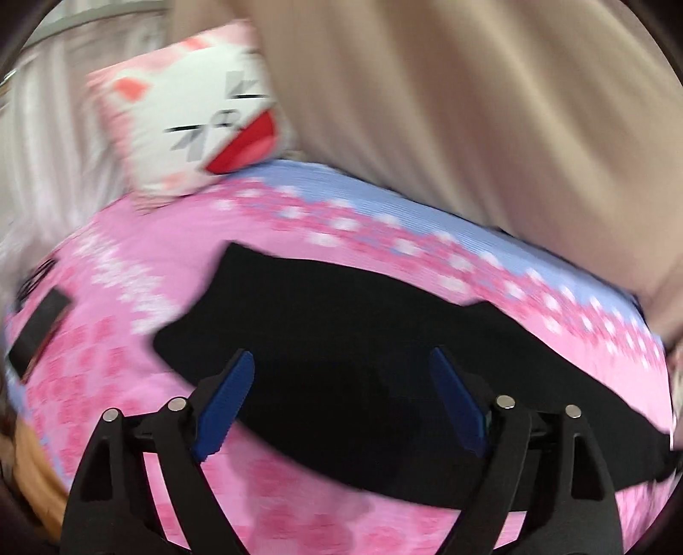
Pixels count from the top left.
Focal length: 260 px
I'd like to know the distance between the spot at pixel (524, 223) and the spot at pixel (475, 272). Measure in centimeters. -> About 15.5 centimeters
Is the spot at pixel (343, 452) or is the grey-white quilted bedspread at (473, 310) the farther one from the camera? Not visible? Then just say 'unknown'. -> unknown
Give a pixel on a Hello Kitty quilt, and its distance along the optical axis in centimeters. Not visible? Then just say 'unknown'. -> unknown
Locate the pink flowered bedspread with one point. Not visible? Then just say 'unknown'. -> (128, 307)
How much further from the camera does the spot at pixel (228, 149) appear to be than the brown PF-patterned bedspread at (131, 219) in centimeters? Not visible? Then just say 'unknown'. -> unknown
